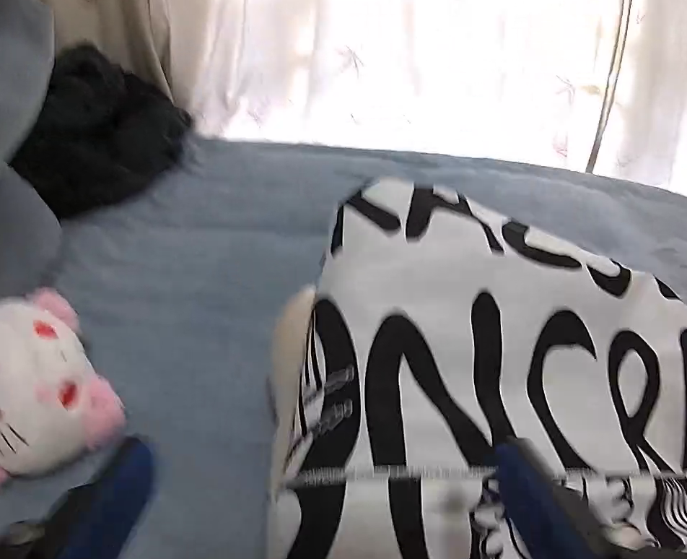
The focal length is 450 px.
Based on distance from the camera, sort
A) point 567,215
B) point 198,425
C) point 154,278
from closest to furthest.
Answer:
point 198,425
point 154,278
point 567,215

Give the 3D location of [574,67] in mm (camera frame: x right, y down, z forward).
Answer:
(463, -432, 731)

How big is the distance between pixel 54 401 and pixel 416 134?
0.793m

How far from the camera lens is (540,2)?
666mm

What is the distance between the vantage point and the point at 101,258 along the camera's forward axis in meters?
0.606

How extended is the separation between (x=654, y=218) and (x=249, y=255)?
0.730 metres

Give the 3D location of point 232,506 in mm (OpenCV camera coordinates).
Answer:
(-88, 181, 315)

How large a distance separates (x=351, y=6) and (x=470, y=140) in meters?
0.359

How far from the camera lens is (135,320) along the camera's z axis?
0.494 m

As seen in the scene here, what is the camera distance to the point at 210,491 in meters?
0.325

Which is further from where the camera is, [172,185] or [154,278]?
[172,185]

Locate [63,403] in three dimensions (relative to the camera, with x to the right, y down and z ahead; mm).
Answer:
(-244, 103, 320)

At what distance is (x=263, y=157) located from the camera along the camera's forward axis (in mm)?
872

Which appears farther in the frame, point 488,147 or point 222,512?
point 488,147

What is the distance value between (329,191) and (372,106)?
23.5cm

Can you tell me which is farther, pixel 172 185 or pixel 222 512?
pixel 172 185

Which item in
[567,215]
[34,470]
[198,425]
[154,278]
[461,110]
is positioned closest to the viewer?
[34,470]

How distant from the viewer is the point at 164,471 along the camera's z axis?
0.339 m

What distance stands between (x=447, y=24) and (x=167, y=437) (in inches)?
31.92

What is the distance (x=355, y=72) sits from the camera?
80.9 centimetres

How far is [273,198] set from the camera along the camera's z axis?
0.731 metres

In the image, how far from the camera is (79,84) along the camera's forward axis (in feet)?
2.286

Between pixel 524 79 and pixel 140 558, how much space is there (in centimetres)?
95.0
